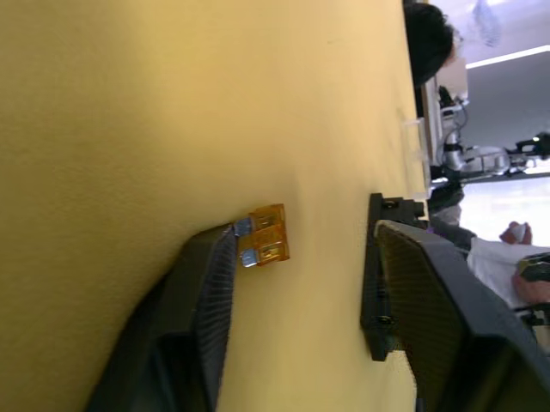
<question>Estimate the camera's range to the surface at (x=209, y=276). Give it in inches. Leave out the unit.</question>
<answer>2.5</answer>
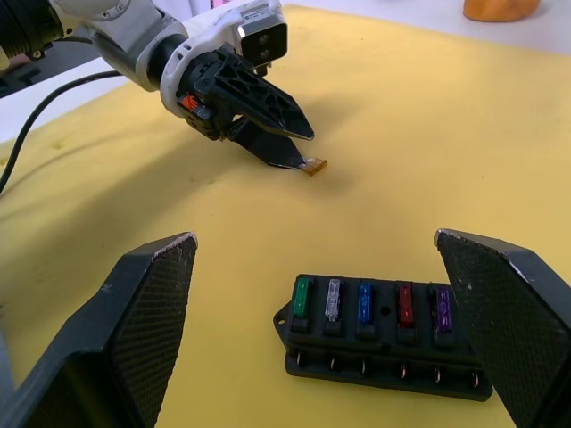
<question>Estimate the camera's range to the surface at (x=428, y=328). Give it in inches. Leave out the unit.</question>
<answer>5.8</answer>
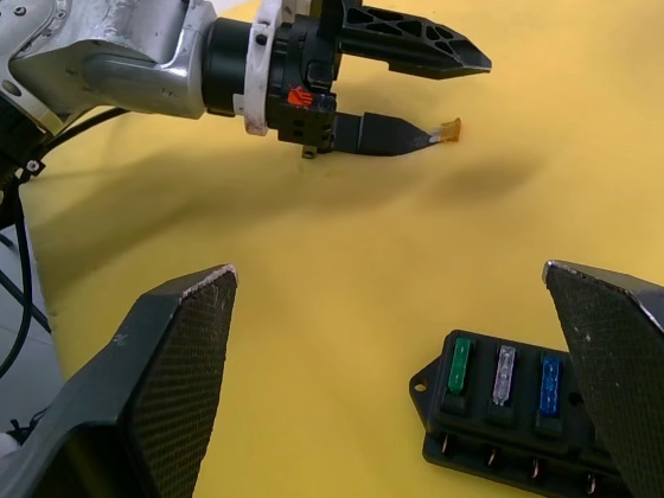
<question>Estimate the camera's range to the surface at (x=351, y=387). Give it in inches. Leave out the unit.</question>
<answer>7.5</answer>
